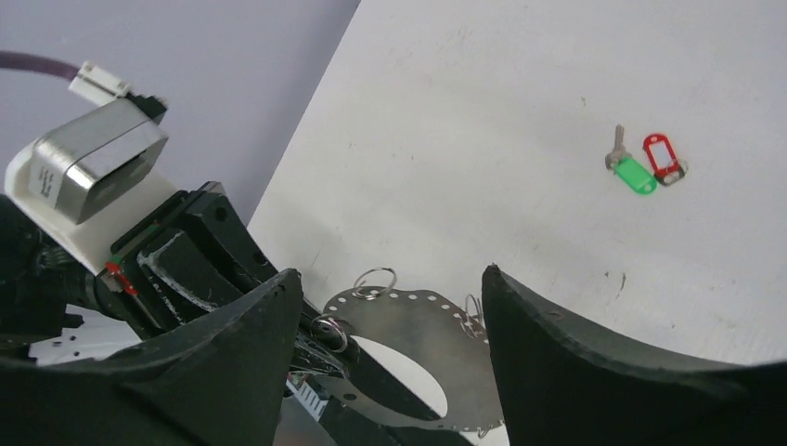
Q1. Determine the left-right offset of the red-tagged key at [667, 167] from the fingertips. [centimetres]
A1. Right 27.7 centimetres

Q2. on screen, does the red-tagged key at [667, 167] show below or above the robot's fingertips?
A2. Above

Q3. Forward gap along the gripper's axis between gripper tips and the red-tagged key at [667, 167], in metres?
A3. 0.220 metres

